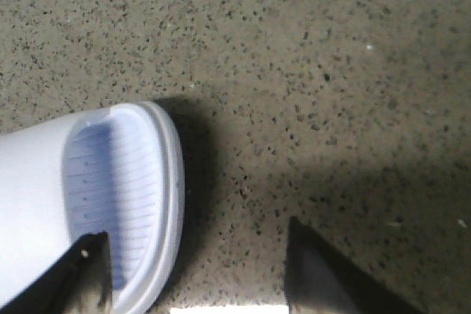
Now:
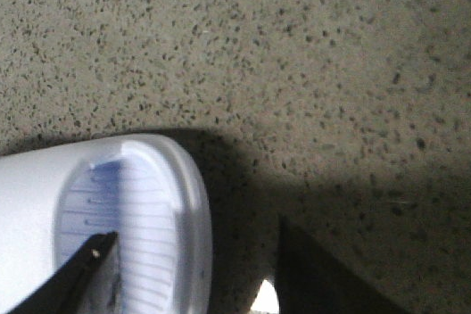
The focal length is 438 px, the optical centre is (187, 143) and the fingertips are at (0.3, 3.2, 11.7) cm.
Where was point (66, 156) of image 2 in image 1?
[65, 120]
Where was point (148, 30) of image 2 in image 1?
[125, 31]
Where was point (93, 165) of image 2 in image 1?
[88, 123]
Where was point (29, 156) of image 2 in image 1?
[33, 128]
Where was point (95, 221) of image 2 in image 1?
[92, 179]
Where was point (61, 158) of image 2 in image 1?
[60, 122]
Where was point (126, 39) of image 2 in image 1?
[108, 40]
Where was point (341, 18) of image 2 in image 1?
[265, 0]
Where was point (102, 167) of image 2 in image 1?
[95, 129]
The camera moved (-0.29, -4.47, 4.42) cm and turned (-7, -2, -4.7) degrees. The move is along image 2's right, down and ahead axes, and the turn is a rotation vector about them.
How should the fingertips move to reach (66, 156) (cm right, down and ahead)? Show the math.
In image 1: (65, 120)
Lens distortion: small
Corrected for the turn = (65, 120) rotated by (7, 2, 4.7) degrees = (84, 57)
Parallax in y = 57 − 156 = -99 px
Pixels from centre = 57 − 143 = -86 px
Depth = (focal length × move down − pixels from centre × move ahead) / parallax = (438 × (-4.47) − (-86) × 4.42) / (-99) = (-1957.86 − (-380.12)) / (-99) = -1577.74 / (-99) = 15.9 cm
Right of the camera = (x − centre x) × depth / focal length = (66 − 187) × 15.9 / 438 = -4.4 cm
Down from the camera = (y − centre y) × depth / focal length = (156 − 143) × 15.9 / 438 = 0.5 cm
From the fingertips = (right, down, depth) − fingertips = (-4.4, 0.5, 15.9) − (0.3, 3.2, 11.7) = (-4.7, -2.7, 4.2) cm
If I closed now, would that point be between the fingertips? no
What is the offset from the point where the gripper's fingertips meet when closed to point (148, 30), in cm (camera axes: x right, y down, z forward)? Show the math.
In image 1: (125, 31)
Lens distortion: small
Corrected for the turn = (125, 31) rotated by (7, 2, 4.7) degrees = (150, -32)
Parallax in y = -32 − 30 = -62 px
Pixels from centre = -32 − 143 = -175 px
Depth = (focal length × move down − pixels from centre × move ahead) / parallax = (438 × (-4.47) − (-175) × 4.42) / (-62) = (-1957.86 − (-773.5)) / (-62) = -1184.36 / (-62) = 19.1 cm
Right of the camera = (x − centre x) × depth / focal length = (148 − 187) × 19.1 / 438 = -1.7 cm
Down from the camera = (y − centre y) × depth / focal length = (30 − 143) × 19.1 / 438 = -4.9 cm
From the fingertips = (right, down, depth) − fingertips = (-1.7, -4.9, 19.1) − (0.3, 3.2, 11.7) = (-2.0, -8.1, 7.4) cm
If I closed now, would that point be between the fingertips? no
